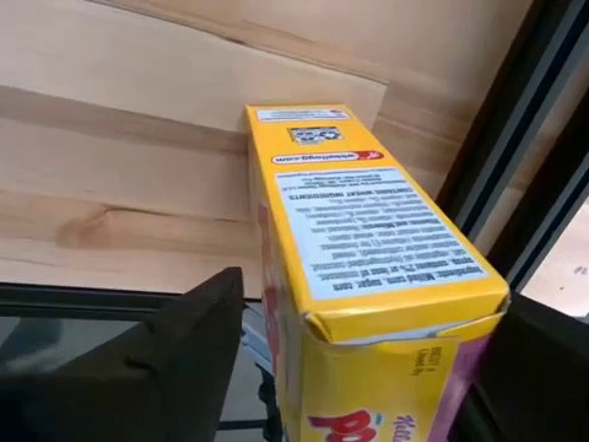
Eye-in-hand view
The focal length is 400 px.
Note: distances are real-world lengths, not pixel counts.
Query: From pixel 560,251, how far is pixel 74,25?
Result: 29 centimeters
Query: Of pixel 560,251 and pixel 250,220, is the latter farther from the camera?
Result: nope
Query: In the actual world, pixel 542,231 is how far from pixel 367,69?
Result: 13 centimeters
